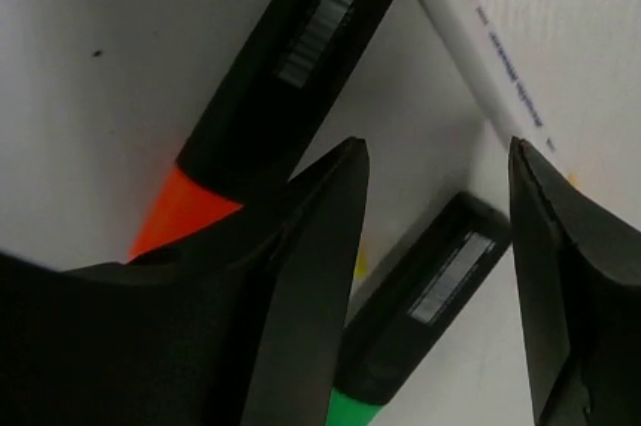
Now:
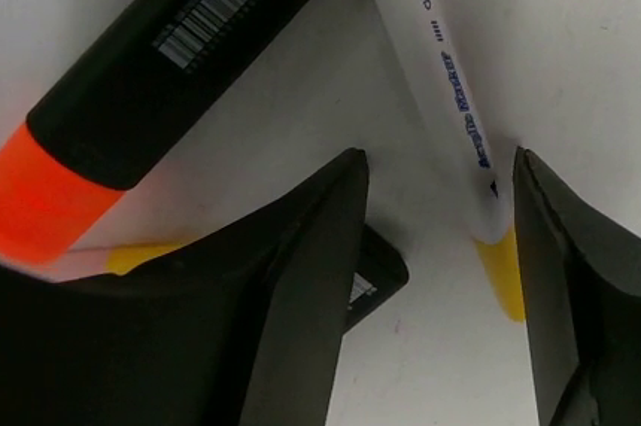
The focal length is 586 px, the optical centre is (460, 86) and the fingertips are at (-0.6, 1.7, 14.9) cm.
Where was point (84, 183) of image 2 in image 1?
[238, 206]
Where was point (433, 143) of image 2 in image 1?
[493, 114]
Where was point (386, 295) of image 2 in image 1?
[504, 250]
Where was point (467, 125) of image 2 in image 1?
[519, 93]
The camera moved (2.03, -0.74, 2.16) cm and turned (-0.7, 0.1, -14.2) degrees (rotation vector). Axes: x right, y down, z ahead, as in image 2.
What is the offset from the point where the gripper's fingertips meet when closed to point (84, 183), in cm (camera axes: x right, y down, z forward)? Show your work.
Same point in image 1: (238, 206)
Lens distortion: small
With the camera's turn undone = (238, 206) rotated by (0.7, -0.1, 14.2) degrees = (215, 141)
Shift in x = 215 − 84 = 131 px
Pixels from centre = 215 − 460 = -245 px
Depth = (focal length × move right − pixels from centre × move ahead) ÷ shift = (586 × 2.03 − (-245) × 2.16) ÷ 131 = (1189.58 − (-529.2)) ÷ 131 = 1718.78 ÷ 131 = 13.1 cm
Right of the camera = (x − centre x) × depth ÷ focal length = (84 − 460) × 13.1 ÷ 586 = -8.4 cm
Down from the camera = (y − centre y) × depth ÷ focal length = (183 − 86) × 13.1 ÷ 586 = 2.2 cm
Offset = (right, down, depth) − fingertips = (-8.4, 2.2, 13.1) − (-0.6, 1.7, 14.9) = (-7.8, 0.5, -1.8) cm
Is that point where the fingertips would close? no
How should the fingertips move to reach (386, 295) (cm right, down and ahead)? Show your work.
Same point in image 1: (504, 250)
Lens distortion: small
With the camera's turn undone = (504, 250) rotated by (0.7, -0.1, 14.2) degrees = (462, 248)
Shift in x = 462 − 386 = 76 px
Pixels from centre = 462 − 460 = 2 px
Depth = (focal length × move right − pixels from centre × move ahead) ÷ shift = (586 × 2.03 − 2 × 2.16) ÷ 76 = (1189.58 − 4.32) ÷ 76 = 1185.26 ÷ 76 = 15.6 cm
Right of the camera = (x − centre x) × depth ÷ focal length = (386 − 460) × 15.6 ÷ 586 = -2.0 cm
Down from the camera = (y − centre y) × depth ÷ focal length = (295 − 86) × 15.6 ÷ 586 = 5.6 cm
Offset = (right, down, depth) − fingertips = (-2.0, 5.6, 15.6) − (-0.6, 1.7, 14.9) = (-1.4, 3.9, 0.7) cm
Is that point where the fingertips would close? no
